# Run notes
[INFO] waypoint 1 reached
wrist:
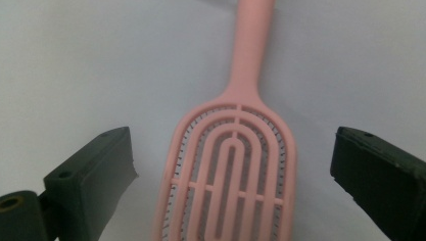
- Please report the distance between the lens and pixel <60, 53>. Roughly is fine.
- The camera sees pixel <60, 53> at a depth of 0.22 m.
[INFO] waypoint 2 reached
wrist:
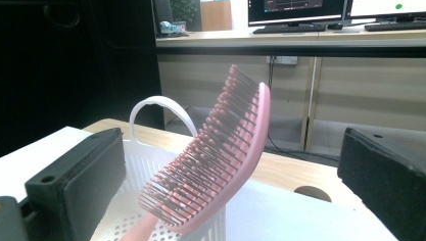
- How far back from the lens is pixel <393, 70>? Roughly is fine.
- The image puts pixel <393, 70> at a depth of 1.07 m.
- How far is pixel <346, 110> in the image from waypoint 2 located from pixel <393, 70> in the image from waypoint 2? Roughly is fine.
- The distance of pixel <346, 110> in the image from waypoint 2 from pixel <393, 70> in the image from waypoint 2 is about 0.29 m.
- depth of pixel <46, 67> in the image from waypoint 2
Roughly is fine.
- Seen from the camera, pixel <46, 67> in the image from waypoint 2 lies at a depth of 1.23 m.
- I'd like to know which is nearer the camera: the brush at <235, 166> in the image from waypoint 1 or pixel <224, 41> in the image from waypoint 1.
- The brush at <235, 166> in the image from waypoint 1 and pixel <224, 41> in the image from waypoint 1 differ in depth, and the closer of them is the brush at <235, 166> in the image from waypoint 1.
